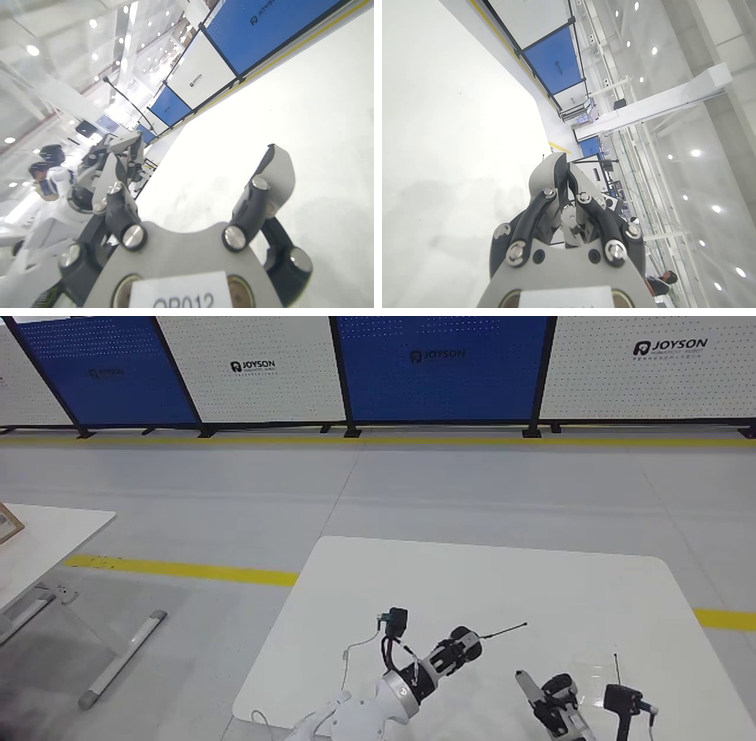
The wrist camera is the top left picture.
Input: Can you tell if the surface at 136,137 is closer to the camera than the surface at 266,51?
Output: Yep.
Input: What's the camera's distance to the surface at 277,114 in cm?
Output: Roughly 28.6 cm.
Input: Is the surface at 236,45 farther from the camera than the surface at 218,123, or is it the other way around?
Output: The surface at 236,45.
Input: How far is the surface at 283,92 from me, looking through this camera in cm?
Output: Roughly 31.9 cm.
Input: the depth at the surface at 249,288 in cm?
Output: Roughly 4.8 cm.
